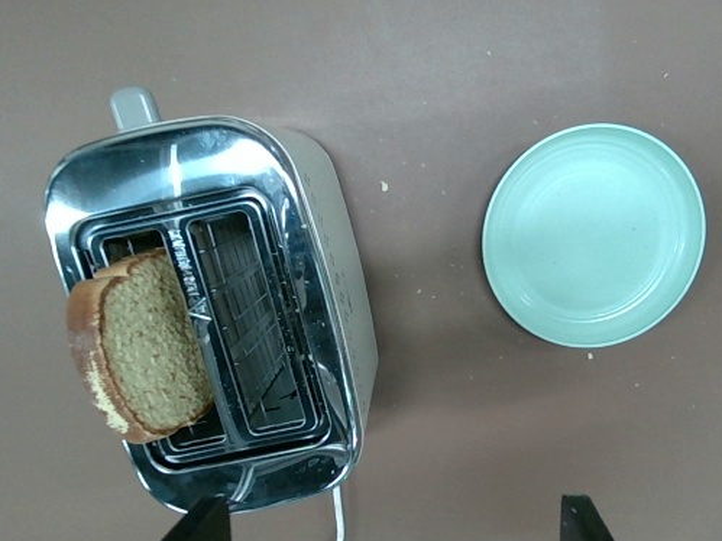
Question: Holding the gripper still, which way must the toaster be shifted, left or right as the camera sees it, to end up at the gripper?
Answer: right

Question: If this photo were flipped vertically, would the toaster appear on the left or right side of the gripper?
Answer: left

